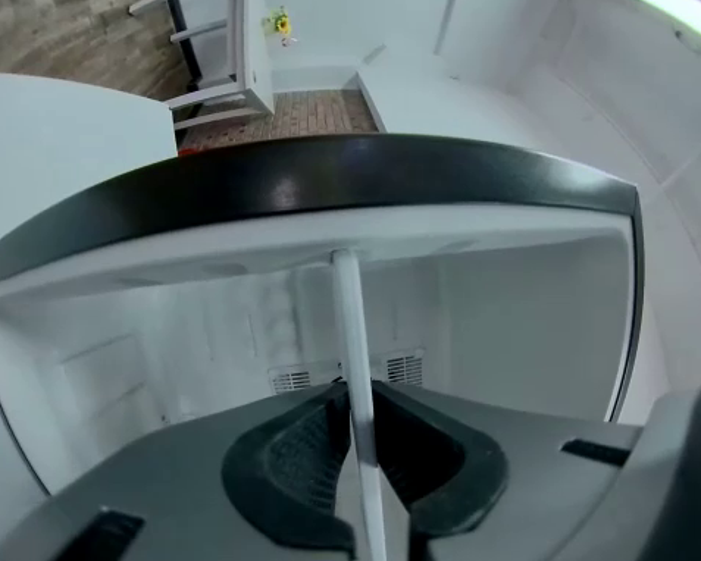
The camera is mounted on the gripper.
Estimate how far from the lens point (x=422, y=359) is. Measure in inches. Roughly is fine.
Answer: 11 in.
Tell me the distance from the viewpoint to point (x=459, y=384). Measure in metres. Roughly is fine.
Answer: 0.25 m.
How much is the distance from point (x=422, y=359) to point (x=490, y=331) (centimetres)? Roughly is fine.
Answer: 11 cm.
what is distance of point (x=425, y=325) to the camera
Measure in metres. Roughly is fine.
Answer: 0.28 m.
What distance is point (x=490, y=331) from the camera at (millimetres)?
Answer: 193 mm.
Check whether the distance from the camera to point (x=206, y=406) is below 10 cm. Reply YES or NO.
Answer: NO.
